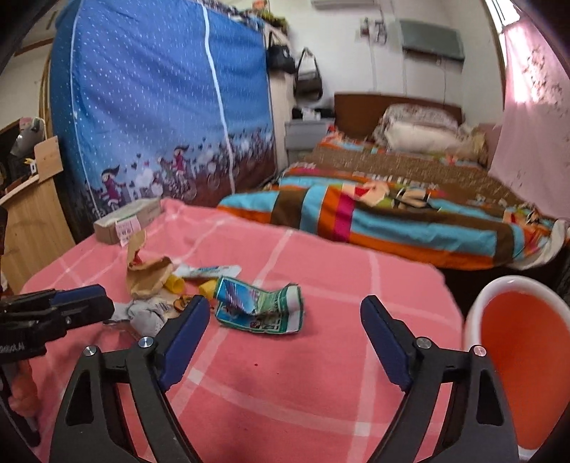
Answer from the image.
- Checking: how far is the blue fabric wardrobe from my camera right now? (Unit: centimetres)
- roughly 70.1 centimeters
- How far away does the crushed blue-green carton sit from the point where this was shot? (Unit: centimetres)
- roughly 14.7 centimeters
- Before I pick it up, is the crushed blue-green carton wider than 8.1 centimeters? True or false?
- false
- Q: distance between the blue fabric wardrobe located at (160, 107) and the crushed blue-green carton located at (260, 310)? (Unit: centimetres)
- roughly 95.9 centimeters
